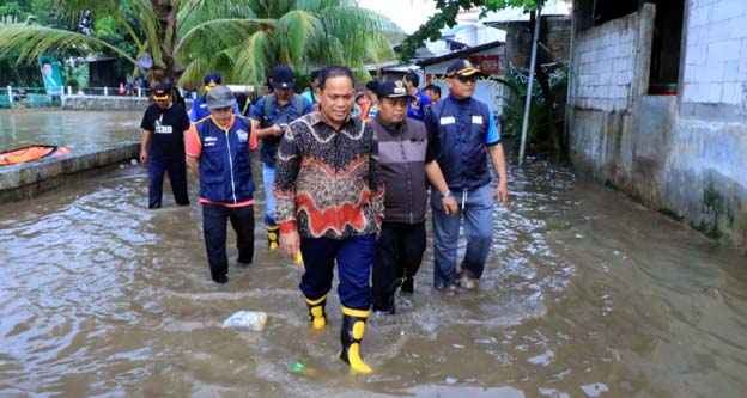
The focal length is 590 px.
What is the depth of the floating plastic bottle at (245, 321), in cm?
414.1
